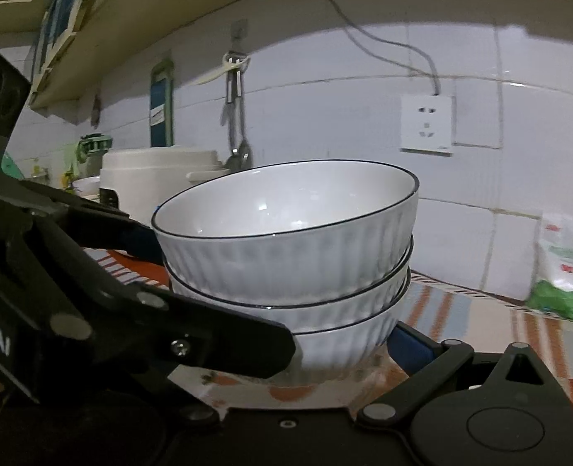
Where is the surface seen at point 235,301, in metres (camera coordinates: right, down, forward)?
(-0.015, 0.021, 0.090)

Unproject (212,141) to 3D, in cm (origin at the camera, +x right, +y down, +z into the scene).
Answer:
(-18.1, -22.7, 72.2)

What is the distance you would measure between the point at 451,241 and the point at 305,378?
43.9 cm

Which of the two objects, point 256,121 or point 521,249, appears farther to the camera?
point 256,121

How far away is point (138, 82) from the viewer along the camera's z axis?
88.1 cm

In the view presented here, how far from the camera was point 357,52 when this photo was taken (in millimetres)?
471

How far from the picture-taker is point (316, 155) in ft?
1.863

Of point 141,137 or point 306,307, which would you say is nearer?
point 306,307

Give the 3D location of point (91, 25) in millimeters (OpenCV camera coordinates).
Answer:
(-511, -563, 555)

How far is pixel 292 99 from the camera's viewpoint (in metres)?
0.570

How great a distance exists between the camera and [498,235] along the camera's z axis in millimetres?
400

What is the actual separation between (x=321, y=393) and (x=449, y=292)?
30.3 centimetres

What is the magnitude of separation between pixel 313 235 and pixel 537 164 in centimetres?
46.4

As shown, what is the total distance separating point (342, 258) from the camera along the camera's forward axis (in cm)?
8.3

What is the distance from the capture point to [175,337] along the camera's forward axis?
0.224 feet

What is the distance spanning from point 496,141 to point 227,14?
25.65 inches

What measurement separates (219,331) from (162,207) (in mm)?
75

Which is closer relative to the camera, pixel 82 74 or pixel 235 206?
pixel 235 206

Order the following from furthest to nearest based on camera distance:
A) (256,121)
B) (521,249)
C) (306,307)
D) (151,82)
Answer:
1. (151,82)
2. (256,121)
3. (521,249)
4. (306,307)

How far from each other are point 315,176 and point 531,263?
0.423 metres

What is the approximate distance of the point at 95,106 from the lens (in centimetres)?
111.1

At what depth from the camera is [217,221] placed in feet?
0.539

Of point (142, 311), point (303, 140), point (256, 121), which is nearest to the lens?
point (142, 311)
